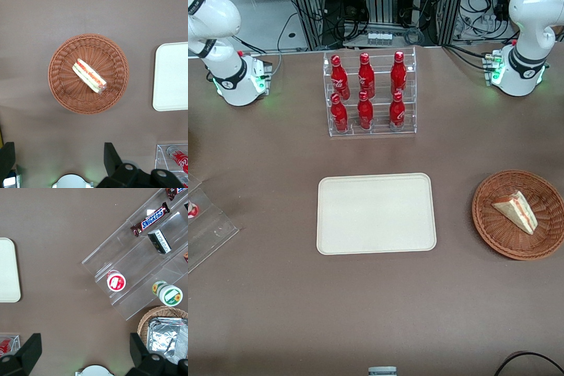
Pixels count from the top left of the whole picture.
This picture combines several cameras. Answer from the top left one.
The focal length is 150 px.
How deep is the basket at (x=63, y=98) relative to the fingertips, in the gripper's pointing direction, in millimeters? Roughly is fine. Tell me briefly.
Approximately 431 millimeters.
